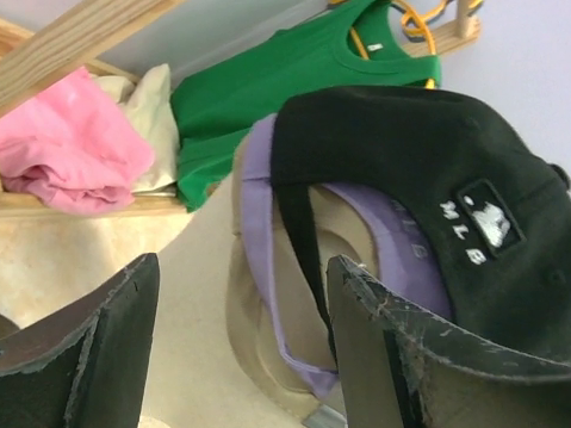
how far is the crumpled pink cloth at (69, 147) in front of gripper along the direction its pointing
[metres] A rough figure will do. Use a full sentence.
The forward offset of the crumpled pink cloth at (69, 147) from the gripper's fingertips along the approach axis is 0.31 m.
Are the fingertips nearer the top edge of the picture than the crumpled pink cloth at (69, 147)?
No.
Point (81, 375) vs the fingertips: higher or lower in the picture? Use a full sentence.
Point (81, 375) is lower in the picture.
